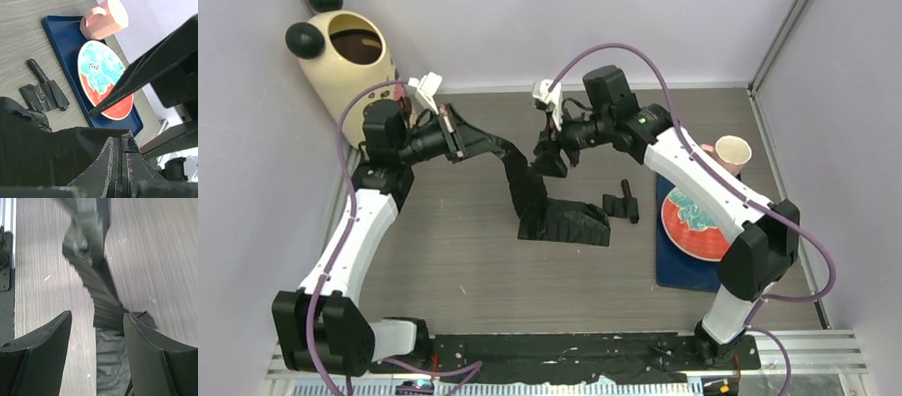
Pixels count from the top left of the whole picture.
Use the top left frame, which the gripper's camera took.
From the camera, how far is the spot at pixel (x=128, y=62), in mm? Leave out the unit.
912
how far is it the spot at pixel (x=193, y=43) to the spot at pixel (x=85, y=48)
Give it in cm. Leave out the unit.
48.3
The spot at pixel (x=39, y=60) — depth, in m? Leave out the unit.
0.555
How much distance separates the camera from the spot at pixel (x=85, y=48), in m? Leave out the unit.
0.652
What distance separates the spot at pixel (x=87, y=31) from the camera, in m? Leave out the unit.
0.681
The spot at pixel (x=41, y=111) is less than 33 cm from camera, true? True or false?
False.
